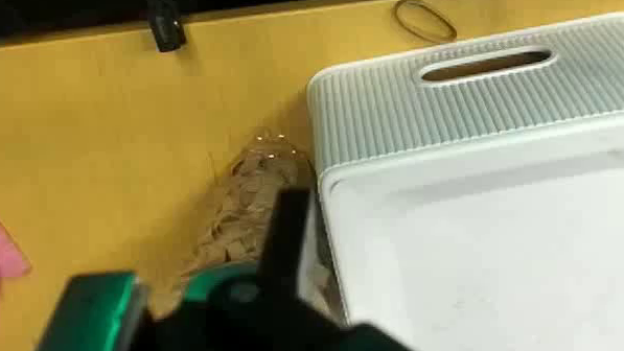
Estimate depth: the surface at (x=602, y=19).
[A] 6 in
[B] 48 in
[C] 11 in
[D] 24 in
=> [D]
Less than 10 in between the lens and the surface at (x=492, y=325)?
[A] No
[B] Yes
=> [A]
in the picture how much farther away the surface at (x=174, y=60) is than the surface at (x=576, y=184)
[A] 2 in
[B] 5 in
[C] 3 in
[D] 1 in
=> [B]
